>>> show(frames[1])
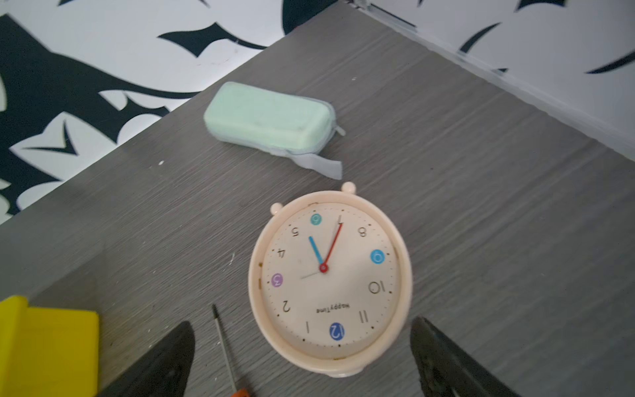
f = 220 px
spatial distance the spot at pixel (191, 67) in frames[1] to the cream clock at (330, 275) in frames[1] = 0.438 m
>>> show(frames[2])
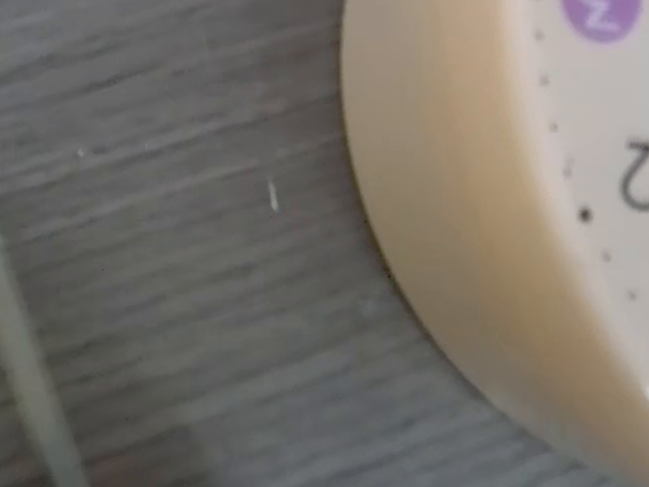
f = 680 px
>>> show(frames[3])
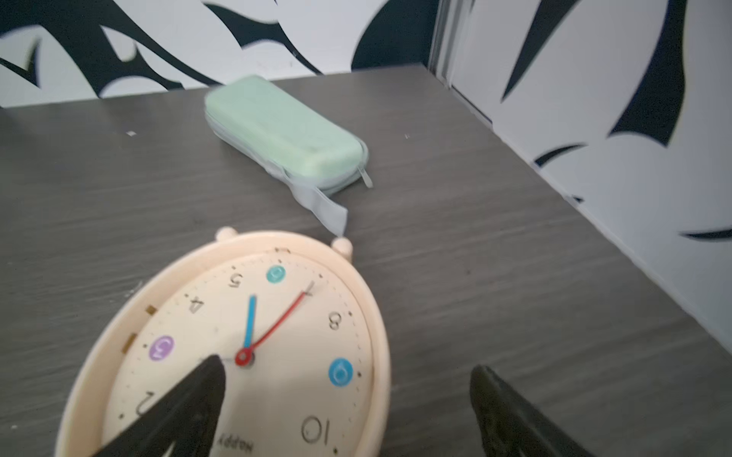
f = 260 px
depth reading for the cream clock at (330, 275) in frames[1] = 0.176 m
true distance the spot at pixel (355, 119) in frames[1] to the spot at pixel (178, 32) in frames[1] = 0.337 m
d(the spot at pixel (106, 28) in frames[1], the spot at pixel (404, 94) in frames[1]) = 0.443 m
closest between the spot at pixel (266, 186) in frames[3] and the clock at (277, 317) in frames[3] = the clock at (277, 317) in frames[3]
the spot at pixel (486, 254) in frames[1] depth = 0.176 m
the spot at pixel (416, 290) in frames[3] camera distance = 0.170 m
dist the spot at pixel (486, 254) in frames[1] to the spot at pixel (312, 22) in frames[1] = 0.440 m
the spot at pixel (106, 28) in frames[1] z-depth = 0.336 m
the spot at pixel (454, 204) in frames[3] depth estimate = 0.224 m
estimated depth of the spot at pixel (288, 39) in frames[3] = 0.392 m
